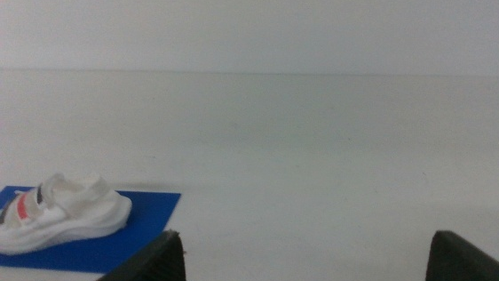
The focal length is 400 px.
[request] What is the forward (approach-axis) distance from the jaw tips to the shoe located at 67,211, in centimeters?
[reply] 21.1 cm
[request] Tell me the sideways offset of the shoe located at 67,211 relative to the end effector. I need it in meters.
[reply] left 0.195 m
